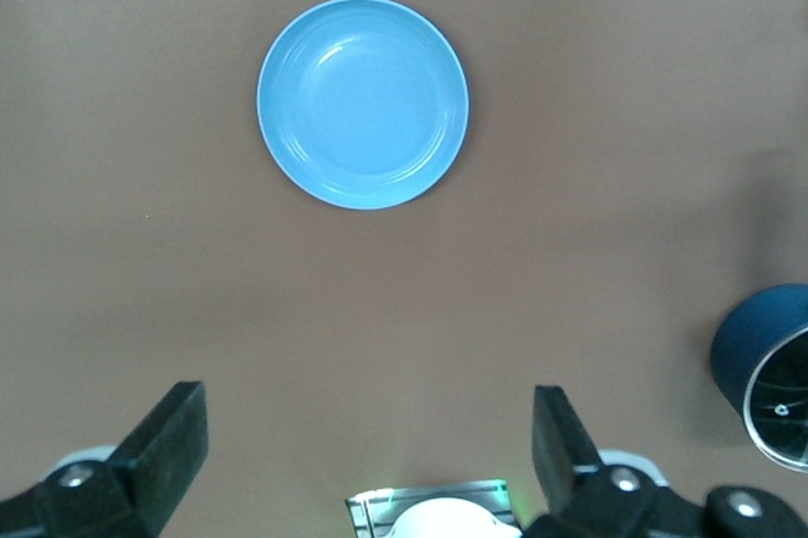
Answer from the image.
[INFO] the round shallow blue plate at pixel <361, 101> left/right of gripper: left
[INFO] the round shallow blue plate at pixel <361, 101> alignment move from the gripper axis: left 1.4 in and up 4.2 in
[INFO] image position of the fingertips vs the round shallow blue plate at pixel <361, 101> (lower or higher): lower
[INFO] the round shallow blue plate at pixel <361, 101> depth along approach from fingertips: 15.5 in
